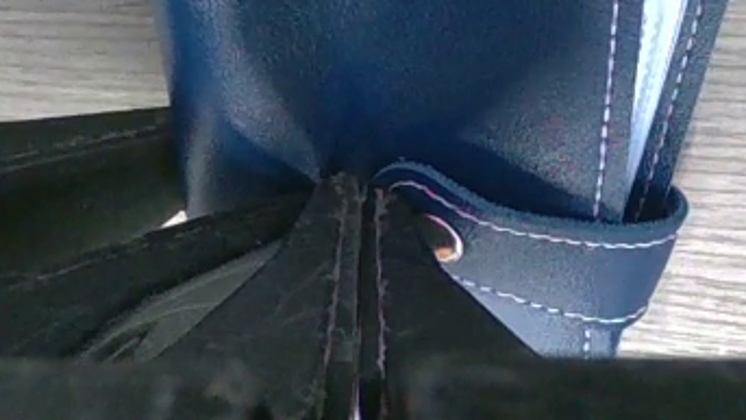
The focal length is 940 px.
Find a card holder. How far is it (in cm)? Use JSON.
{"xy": [449, 51], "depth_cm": 12.3}
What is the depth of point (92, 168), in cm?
13.5
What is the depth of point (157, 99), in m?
0.155
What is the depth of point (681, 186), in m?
0.143
